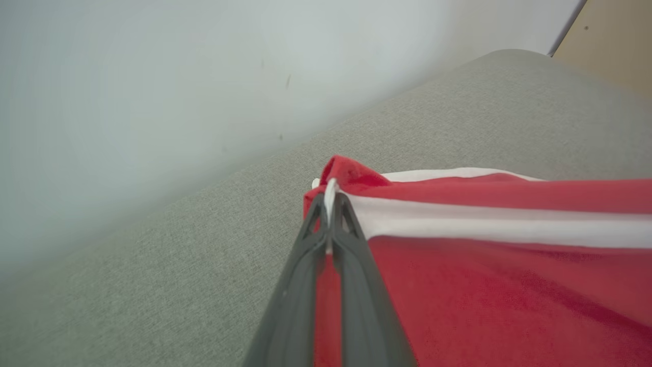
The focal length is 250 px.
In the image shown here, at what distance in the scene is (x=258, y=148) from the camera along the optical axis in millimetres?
379

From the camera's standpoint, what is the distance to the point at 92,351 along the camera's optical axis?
154 mm

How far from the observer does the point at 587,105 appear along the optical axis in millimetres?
351

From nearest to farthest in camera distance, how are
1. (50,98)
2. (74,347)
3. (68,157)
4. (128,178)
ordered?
1. (74,347)
2. (50,98)
3. (68,157)
4. (128,178)

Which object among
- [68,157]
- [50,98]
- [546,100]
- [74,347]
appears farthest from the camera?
[546,100]

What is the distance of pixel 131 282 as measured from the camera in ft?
0.61

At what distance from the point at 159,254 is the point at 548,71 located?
0.54 m

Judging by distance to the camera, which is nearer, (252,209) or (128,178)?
(252,209)

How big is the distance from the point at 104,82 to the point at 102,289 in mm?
186

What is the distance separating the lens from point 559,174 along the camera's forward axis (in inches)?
10.04

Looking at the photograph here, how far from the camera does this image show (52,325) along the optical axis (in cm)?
16.8

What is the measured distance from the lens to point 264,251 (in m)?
0.20

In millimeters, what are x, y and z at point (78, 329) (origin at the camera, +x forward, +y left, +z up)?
(165, 173, -107)

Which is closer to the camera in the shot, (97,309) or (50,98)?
(97,309)

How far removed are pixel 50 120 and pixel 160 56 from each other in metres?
0.12

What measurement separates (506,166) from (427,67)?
1.015ft

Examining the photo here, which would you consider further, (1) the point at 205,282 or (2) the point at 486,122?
(2) the point at 486,122

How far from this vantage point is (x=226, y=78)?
0.29m

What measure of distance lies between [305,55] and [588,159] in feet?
1.19

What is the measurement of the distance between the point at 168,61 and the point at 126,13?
0.05 metres

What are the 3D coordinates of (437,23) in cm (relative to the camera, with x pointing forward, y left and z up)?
(43.5, -20.2, 27.4)

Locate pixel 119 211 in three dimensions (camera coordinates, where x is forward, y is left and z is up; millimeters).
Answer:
(313, 262, -44)

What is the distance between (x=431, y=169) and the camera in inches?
10.13
